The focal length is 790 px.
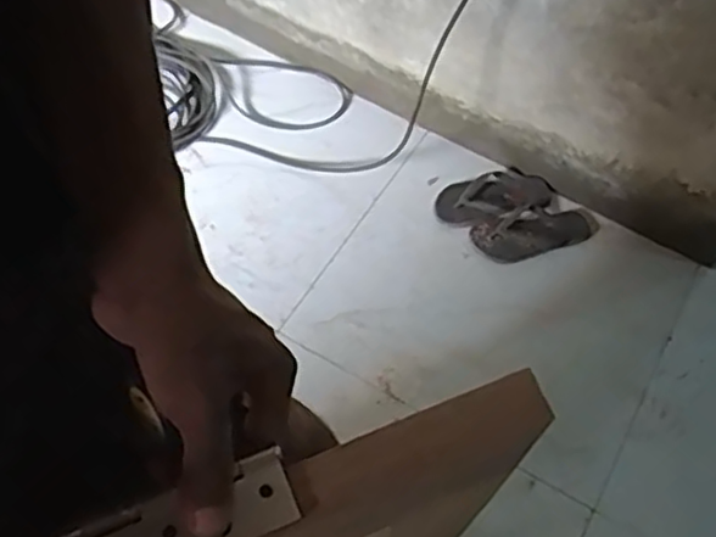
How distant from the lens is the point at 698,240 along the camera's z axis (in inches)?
53.59

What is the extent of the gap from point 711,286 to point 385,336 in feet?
2.00

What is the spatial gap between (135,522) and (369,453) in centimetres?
12.1

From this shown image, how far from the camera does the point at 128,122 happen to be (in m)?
0.38

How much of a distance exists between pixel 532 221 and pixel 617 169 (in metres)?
0.18

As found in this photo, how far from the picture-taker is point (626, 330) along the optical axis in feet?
4.46

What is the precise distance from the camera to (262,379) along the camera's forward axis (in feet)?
1.39

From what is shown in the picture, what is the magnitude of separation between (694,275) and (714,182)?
21.9cm

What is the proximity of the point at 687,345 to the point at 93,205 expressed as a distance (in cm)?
121.2

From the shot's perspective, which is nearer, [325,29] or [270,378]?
[270,378]

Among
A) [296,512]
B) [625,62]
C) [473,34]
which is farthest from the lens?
[473,34]

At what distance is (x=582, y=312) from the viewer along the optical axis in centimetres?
136.5

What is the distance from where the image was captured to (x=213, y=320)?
1.257ft

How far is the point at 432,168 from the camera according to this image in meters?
1.51

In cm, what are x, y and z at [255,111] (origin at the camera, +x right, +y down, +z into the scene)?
(-19.9, -30.5, 155.4)

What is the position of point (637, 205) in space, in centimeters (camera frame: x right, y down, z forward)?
(50.6, -11.5, 139.6)

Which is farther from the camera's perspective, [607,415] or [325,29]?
[325,29]

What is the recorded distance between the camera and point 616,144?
4.315 ft

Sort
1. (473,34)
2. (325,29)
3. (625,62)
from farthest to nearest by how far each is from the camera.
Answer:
(325,29) → (473,34) → (625,62)

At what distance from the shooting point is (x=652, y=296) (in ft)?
4.55

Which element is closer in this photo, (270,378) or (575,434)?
(270,378)

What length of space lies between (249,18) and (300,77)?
15.1 cm

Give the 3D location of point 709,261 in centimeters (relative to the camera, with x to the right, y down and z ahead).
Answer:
(63.1, -1.3, 137.4)
